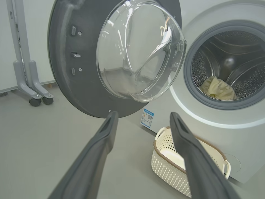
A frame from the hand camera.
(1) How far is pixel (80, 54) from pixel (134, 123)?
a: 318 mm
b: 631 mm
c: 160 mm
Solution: b
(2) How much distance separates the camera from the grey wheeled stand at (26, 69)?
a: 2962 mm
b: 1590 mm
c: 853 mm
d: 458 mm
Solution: c
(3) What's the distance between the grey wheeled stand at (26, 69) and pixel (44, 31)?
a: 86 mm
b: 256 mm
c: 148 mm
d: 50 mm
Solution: b
